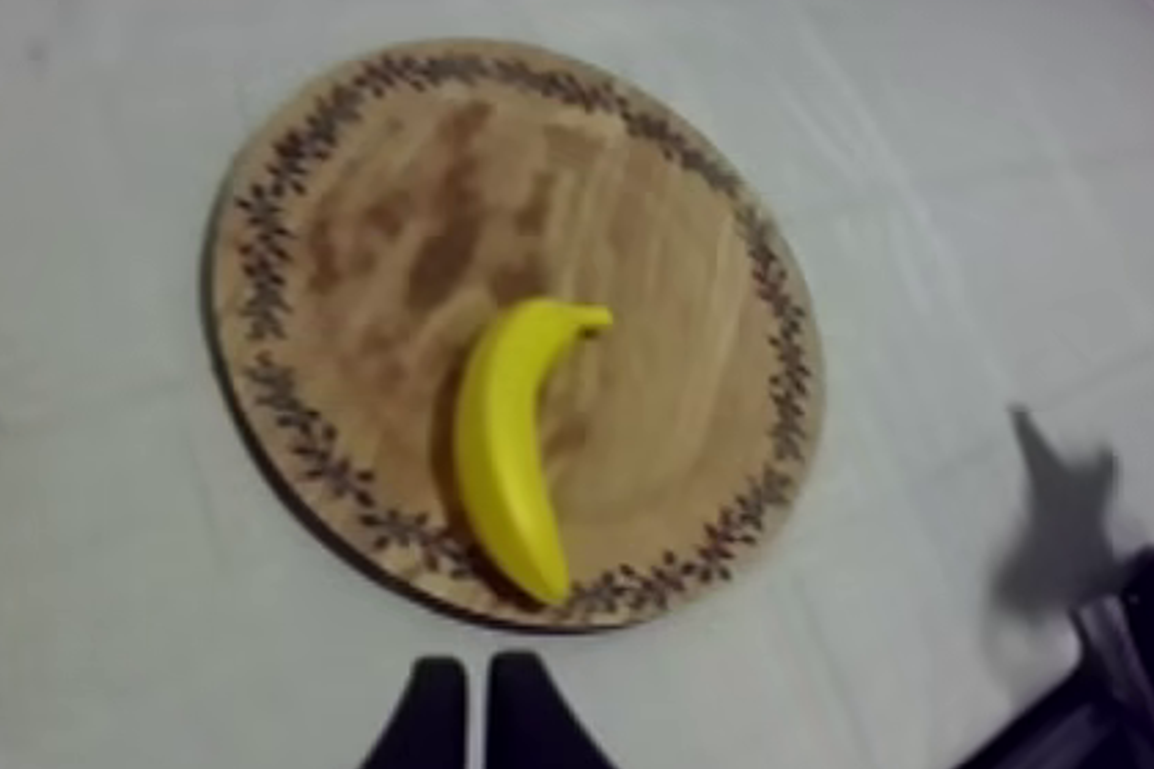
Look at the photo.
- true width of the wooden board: 31.6 cm
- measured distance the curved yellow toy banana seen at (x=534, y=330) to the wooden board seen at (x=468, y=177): 10.7 cm
